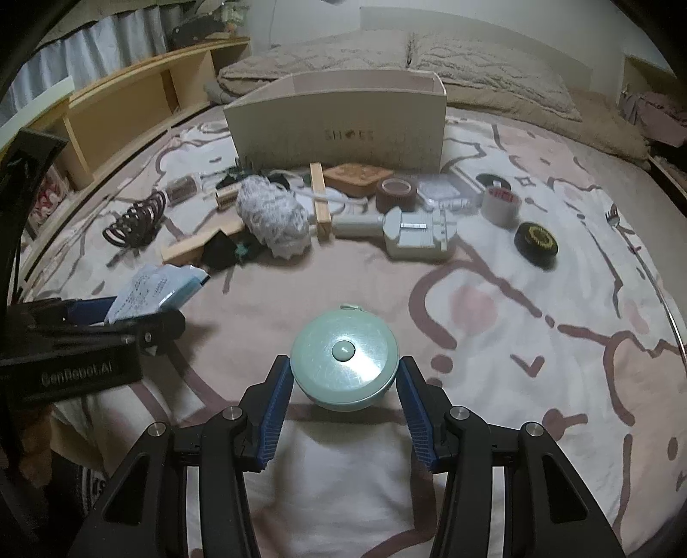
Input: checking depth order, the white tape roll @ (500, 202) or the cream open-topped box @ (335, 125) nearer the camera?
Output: The white tape roll
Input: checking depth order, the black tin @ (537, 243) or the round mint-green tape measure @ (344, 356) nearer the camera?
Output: The round mint-green tape measure
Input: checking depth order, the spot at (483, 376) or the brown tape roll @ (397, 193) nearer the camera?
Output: The spot at (483, 376)
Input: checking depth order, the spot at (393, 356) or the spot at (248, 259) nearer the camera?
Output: The spot at (393, 356)
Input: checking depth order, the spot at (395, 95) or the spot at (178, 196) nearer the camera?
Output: The spot at (395, 95)
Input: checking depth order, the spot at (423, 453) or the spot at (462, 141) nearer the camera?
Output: The spot at (423, 453)
